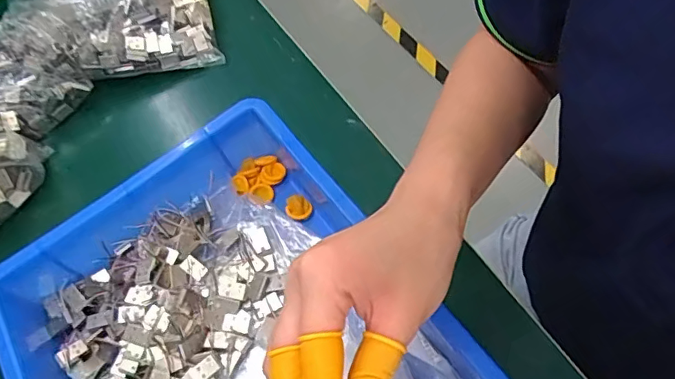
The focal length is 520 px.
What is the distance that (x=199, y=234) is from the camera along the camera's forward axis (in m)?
0.41

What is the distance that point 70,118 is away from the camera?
51.7 centimetres

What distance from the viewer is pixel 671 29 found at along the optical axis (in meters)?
0.21

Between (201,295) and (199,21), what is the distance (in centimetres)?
28.0

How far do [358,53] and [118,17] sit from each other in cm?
157.6

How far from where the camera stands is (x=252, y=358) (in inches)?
14.24

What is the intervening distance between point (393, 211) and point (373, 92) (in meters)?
2.00

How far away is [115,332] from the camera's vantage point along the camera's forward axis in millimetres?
374

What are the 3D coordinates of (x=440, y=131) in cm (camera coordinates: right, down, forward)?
(6.1, -3.4, 31.0)

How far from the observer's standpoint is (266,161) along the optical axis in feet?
1.42

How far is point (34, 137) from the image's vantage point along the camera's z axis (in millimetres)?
504

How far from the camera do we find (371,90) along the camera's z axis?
2.19 metres

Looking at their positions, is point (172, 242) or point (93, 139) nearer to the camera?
point (172, 242)

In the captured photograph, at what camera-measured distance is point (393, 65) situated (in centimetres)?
213.8

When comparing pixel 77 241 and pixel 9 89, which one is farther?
pixel 9 89

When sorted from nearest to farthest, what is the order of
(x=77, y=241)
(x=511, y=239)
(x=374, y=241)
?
(x=374, y=241), (x=77, y=241), (x=511, y=239)

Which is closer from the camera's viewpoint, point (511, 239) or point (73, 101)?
point (73, 101)

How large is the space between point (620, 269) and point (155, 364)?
29.8 cm

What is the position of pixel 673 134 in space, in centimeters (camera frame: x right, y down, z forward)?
(14.3, -2.3, 22.3)

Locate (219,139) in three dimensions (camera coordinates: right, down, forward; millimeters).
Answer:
(-92, -39, 406)

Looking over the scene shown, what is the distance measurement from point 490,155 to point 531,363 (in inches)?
5.34

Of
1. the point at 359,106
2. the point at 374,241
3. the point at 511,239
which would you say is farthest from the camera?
the point at 359,106

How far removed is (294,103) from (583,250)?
0.28 metres
